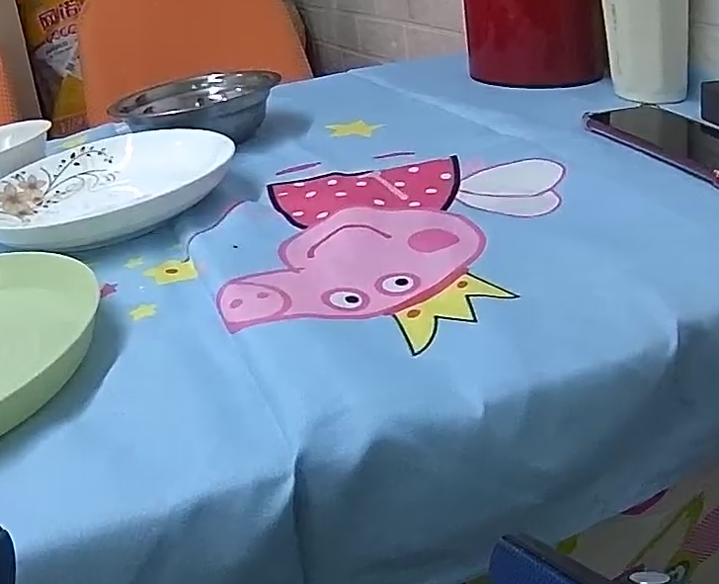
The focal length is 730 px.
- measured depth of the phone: 45.8 centimetres
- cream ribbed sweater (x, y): not in view
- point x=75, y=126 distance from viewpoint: 136.8 centimetres
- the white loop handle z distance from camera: white loop handle not visible
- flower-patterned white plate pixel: x=104, y=184
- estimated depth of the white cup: 54.8 centimetres
